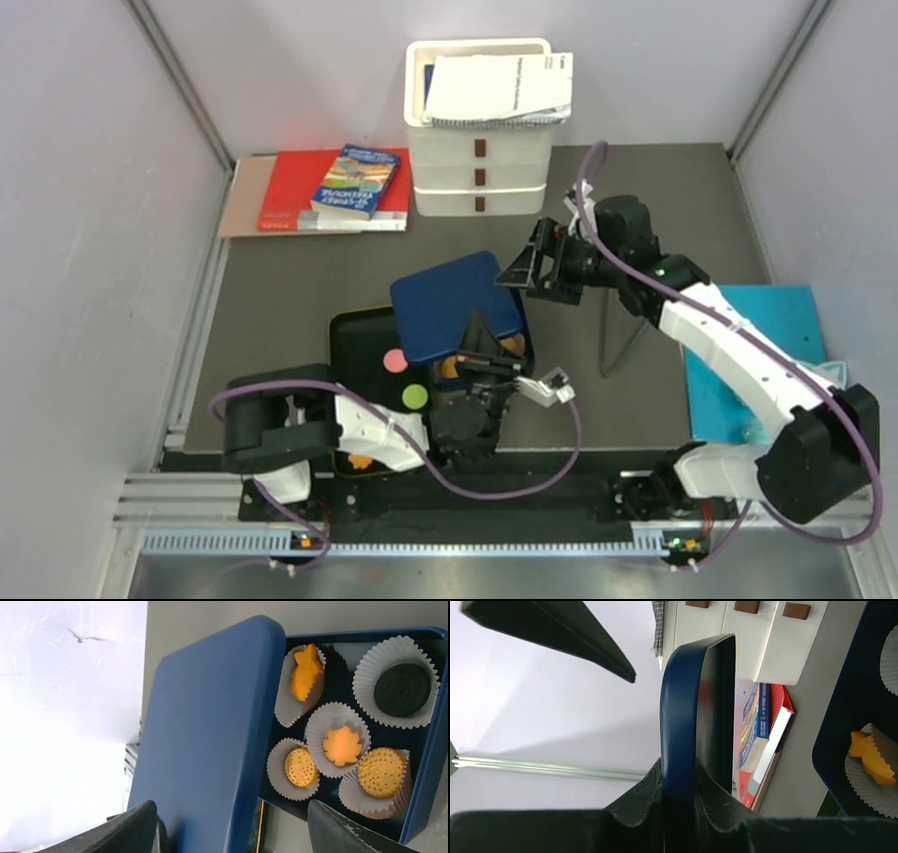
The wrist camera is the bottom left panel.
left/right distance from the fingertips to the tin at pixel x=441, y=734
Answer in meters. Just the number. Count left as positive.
-0.160
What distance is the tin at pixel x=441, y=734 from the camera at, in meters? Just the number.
0.224
